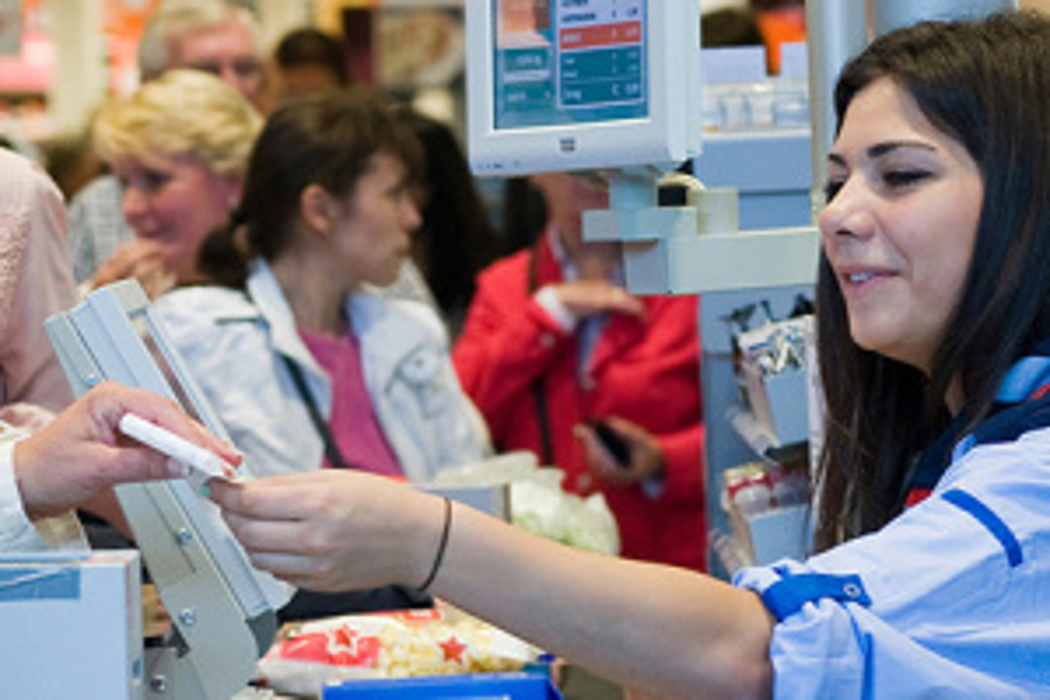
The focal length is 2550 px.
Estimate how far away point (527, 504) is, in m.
3.951
